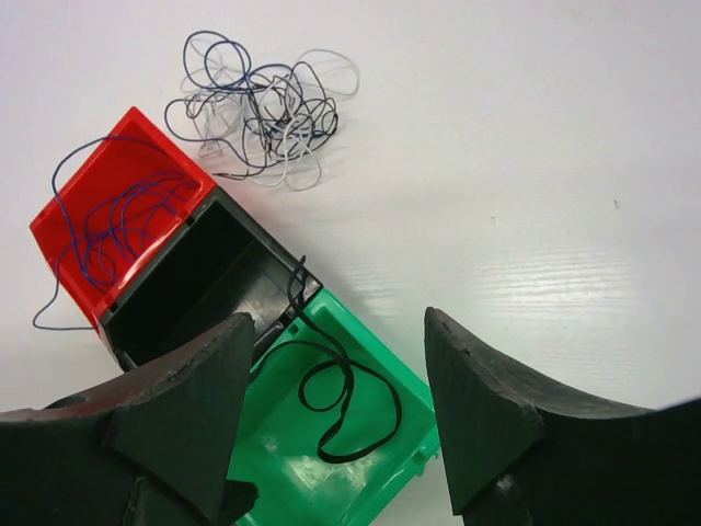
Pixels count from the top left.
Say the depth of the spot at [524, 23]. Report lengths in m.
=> 0.378 meters
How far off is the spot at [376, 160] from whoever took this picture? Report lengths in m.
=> 0.385 meters
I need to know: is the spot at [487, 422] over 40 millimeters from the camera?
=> Yes
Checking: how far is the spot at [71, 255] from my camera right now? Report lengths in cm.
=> 40.9 centimeters
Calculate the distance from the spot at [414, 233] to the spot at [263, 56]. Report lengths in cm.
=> 24.8 centimeters
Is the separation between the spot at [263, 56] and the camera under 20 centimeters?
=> No
